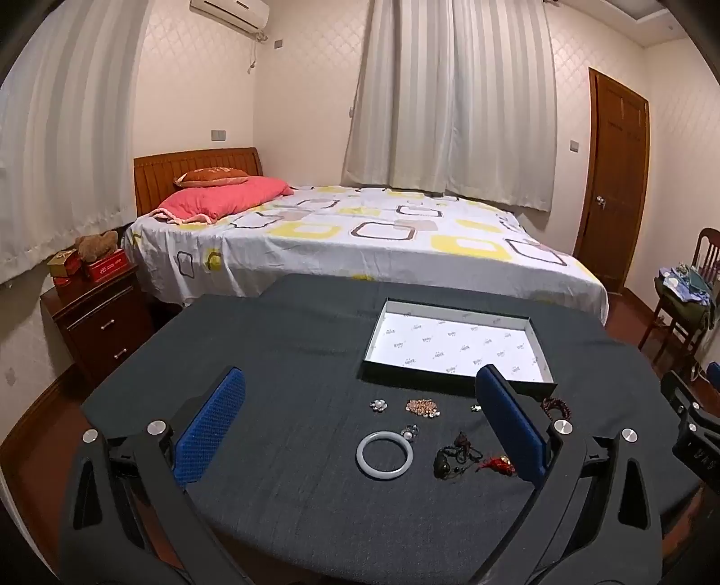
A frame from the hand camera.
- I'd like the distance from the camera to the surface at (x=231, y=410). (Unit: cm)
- Roughly 9.5cm.
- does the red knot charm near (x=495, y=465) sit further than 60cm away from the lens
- No
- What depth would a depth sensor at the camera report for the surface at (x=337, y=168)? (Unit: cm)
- It's about 209.6cm away.
